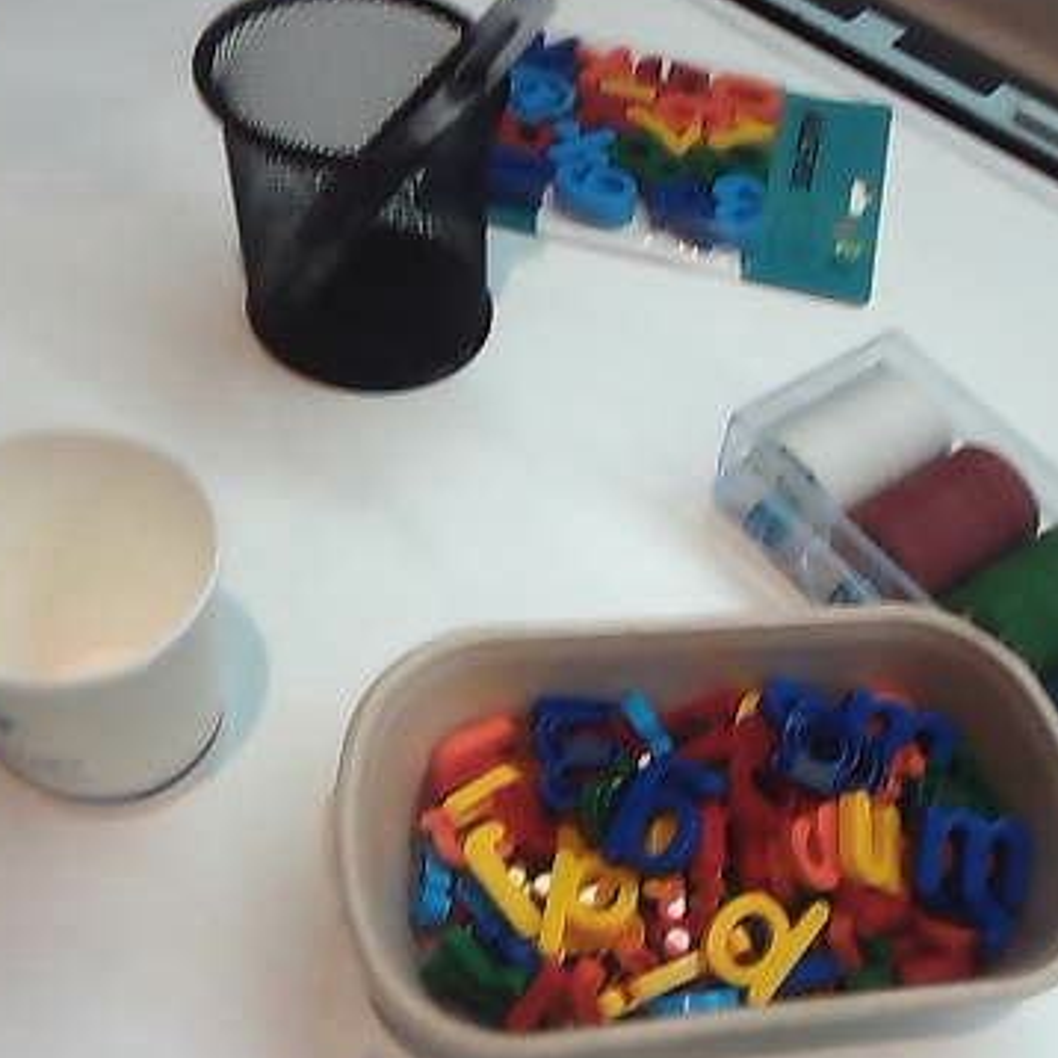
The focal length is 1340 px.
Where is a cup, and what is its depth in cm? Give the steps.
Pixel: (48, 565)
Edges: (43, 433), (50, 790)
Size in the image = √((50 - 43)² + (790 - 433)²) = 357 px
Physical size ≈ 8.9 cm
Depth = focal length · physical size / size in the image = 1340 · 8.9 / 357 = 33.4 cm
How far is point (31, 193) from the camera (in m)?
0.487
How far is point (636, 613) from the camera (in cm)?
42.1
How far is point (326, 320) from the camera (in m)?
0.433
